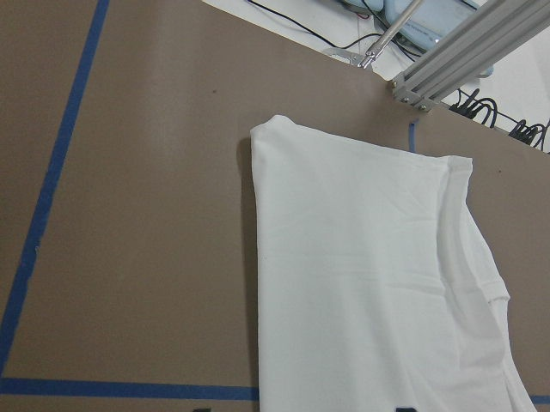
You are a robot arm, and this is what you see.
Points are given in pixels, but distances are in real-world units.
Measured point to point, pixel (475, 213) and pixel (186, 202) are 405 mm apart.
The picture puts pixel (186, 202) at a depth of 361 mm.
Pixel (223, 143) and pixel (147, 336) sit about 193 mm from each other.
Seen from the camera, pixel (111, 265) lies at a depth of 314 mm.
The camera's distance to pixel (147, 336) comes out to 309 mm.
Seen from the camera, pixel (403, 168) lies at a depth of 509 mm.
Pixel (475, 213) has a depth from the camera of 552 mm.
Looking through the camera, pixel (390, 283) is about 438 mm away.
